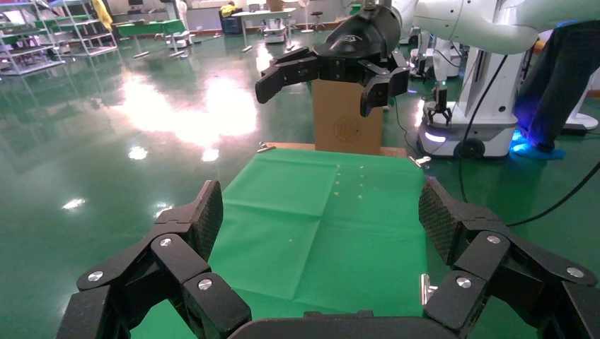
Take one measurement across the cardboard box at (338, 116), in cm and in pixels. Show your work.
True size ≈ 38.9 cm
Edges: (314, 115), (382, 119)
Apparent size = √((382 - 314)² + (119 - 115)²) = 68 px
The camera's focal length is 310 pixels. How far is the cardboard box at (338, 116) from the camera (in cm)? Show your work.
Depth = focal length · true size / apparent size = 310 · 38.9 / 68 = 177.3 cm
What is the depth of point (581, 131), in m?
2.341
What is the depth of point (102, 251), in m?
1.696
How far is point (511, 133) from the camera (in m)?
2.037
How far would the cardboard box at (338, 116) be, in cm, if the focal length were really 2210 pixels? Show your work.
Depth = focal length · true size / apparent size = 2210 · 38.9 / 68 = 1264.2 cm
